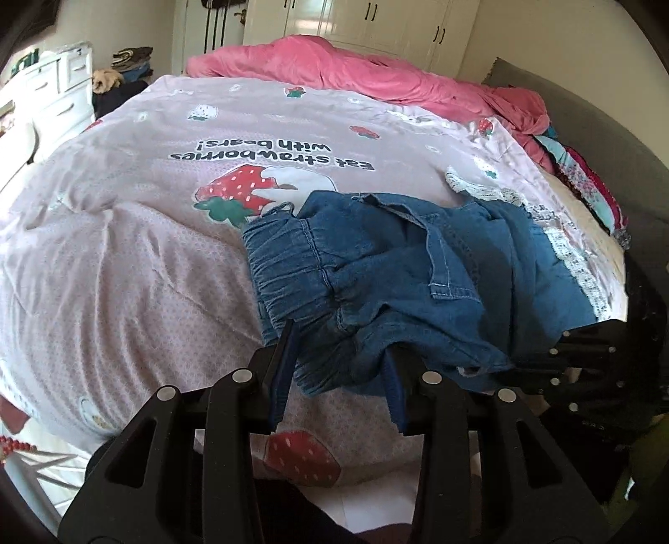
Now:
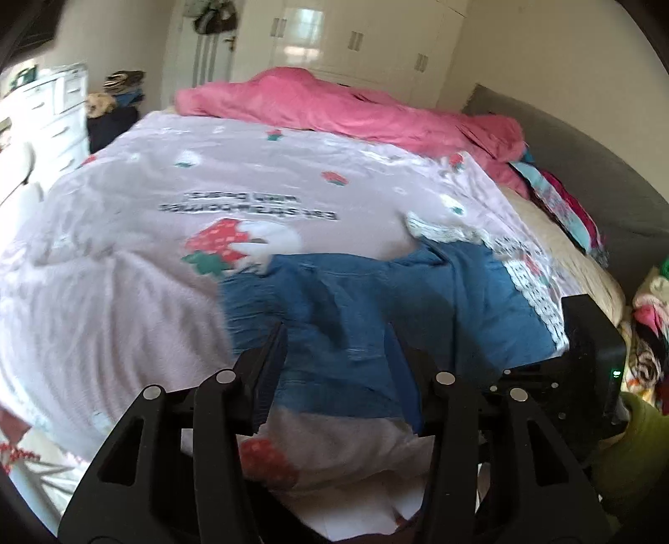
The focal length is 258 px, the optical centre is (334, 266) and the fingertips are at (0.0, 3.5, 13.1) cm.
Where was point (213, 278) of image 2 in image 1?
[234, 225]
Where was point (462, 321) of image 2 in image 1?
[519, 283]
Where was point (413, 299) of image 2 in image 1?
[473, 250]
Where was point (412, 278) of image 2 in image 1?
[470, 226]
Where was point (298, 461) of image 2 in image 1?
[344, 456]
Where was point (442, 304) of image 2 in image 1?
[501, 259]
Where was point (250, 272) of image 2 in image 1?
[282, 211]
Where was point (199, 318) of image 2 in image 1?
[214, 272]
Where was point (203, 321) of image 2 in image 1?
[220, 275]
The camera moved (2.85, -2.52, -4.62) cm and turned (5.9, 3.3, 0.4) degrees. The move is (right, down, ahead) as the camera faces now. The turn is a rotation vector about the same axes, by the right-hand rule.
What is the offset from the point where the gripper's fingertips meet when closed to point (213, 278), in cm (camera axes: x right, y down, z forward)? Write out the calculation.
Match in image 1: (234, 225)
Lens distortion: too large to triangulate
Depth by eye ≈ 24.3 cm
Right of the camera ≈ -12.3 cm
Down from the camera ≈ 1.2 cm
Offset = (right, down, depth) − fingertips = (-12.3, 1.2, 24.3) − (0.0, 3.5, 13.1) = (-12.3, -2.3, 11.2) cm
Is that point where the fingertips would close? no
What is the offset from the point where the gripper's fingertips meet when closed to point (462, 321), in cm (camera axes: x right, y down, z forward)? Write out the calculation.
Match in image 1: (519, 283)
Lens distortion: too large to triangulate
Depth by eye ≈ 27.0 cm
Right of the camera ≈ 14.9 cm
Down from the camera ≈ 6.4 cm
Offset = (right, down, depth) − fingertips = (14.9, 6.4, 27.0) − (0.0, 3.5, 13.1) = (14.9, 2.9, 13.9) cm
Is that point where the fingertips would close? no
